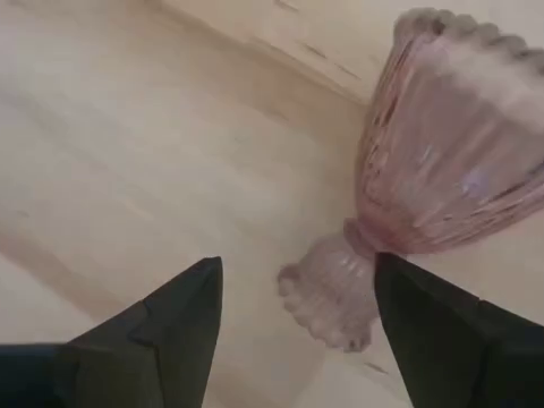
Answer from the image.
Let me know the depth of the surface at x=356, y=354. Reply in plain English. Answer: Looks like 152 mm.
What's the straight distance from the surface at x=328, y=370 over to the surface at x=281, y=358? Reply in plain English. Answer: My estimate is 20 mm.
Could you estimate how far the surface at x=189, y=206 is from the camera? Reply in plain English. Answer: I'd say 162 mm.
